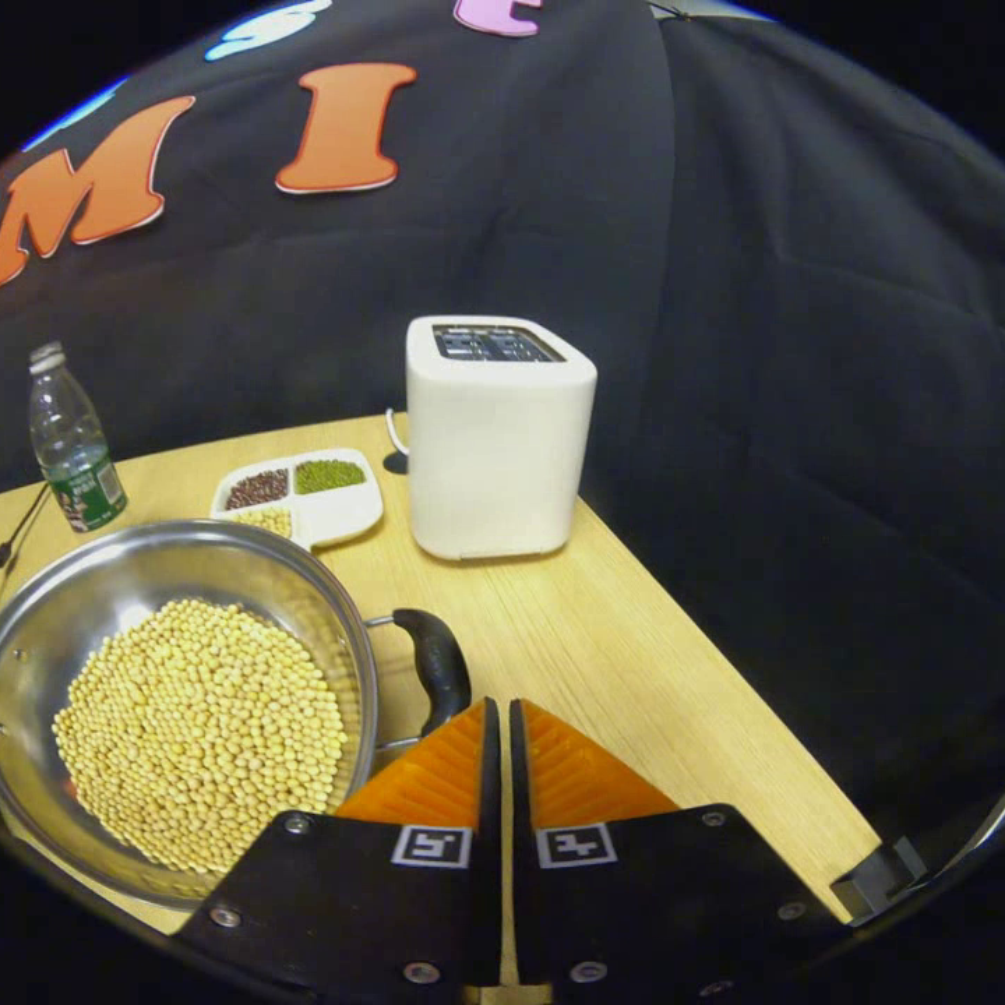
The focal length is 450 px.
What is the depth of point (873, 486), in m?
0.438
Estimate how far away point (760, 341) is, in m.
0.540
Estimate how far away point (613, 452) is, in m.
0.881
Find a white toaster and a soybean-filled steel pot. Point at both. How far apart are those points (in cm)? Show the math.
White toaster: at (499, 374), depth ≈ 26.0 cm
Soybean-filled steel pot: at (212, 560), depth ≈ 25.2 cm
Gap in the image plane ≈ 23.1 cm
Depth gap = 26.0 - 25.2 = 0.8 cm
Total distance = √(gap in the image plane² + depth gap²) = √(23.1² + 0.8²) = 23.1 cm
